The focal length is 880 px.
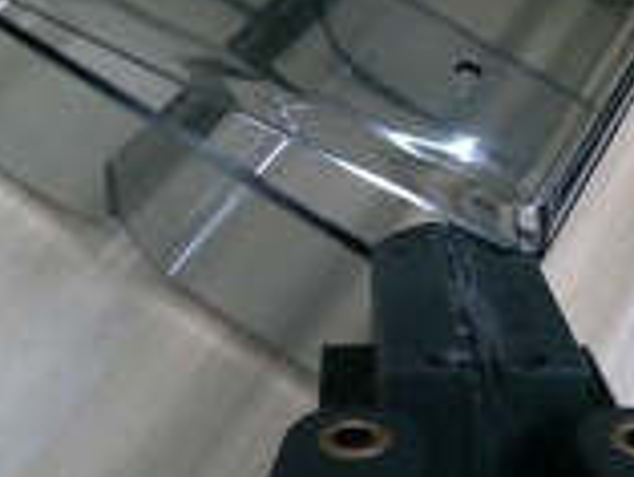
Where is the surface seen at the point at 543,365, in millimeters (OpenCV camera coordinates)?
(21, 12, 80)

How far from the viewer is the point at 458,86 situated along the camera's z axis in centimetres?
18.8

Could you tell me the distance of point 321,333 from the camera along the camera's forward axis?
143 millimetres

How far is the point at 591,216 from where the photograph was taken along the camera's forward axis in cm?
17.6

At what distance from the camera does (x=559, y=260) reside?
0.556 ft

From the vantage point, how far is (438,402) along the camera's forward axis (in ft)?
0.258

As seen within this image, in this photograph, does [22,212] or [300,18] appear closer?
[22,212]

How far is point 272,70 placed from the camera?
18.3 cm

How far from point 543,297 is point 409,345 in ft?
0.055

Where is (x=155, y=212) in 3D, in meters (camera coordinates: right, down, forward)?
(-0.025, -0.004, 0.140)

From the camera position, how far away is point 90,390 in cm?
14.5

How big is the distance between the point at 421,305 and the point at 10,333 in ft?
0.283

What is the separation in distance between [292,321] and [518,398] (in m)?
0.069

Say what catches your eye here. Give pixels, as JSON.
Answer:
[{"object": "lid", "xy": [474, 192]}]

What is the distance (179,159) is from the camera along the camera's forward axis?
0.124 metres

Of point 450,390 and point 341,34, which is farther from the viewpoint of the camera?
point 341,34

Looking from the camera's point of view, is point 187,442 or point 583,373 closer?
point 583,373
